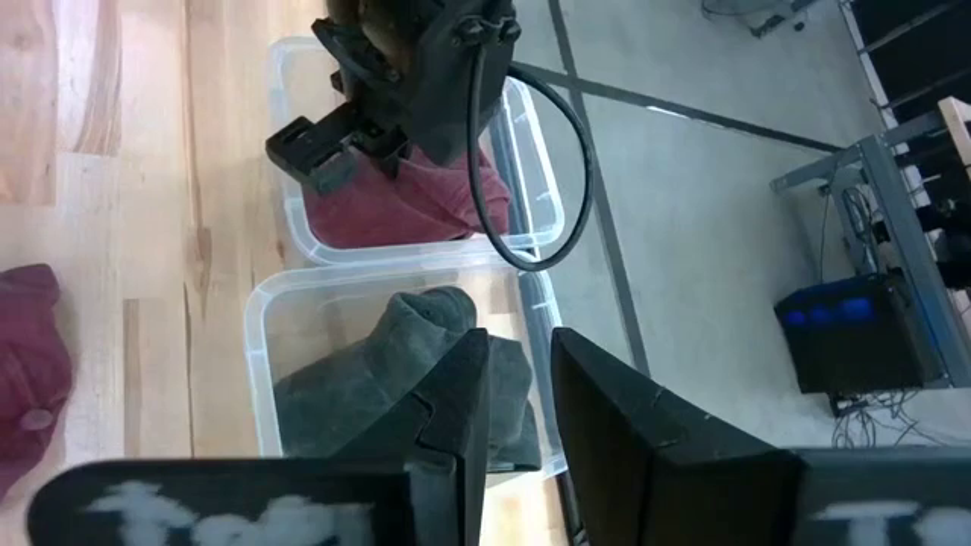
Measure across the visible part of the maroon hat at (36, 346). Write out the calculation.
True size ≈ 14.1 cm
Opposite edges: (36, 266), (36, 464)
Size in the image = 464 − 266 = 198 px
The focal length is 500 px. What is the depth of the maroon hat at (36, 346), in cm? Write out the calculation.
Distance from the camera = focal length × true size ÷ size in the image = 500 × 14.1 ÷ 198 = 35.6 cm
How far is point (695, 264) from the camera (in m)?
2.301
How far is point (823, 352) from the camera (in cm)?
240.5
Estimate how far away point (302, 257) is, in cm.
34.4
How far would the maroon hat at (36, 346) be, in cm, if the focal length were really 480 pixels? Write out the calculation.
Distance from the camera = focal length × true size ÷ size in the image = 480 × 14.1 ÷ 198 = 34.2 cm
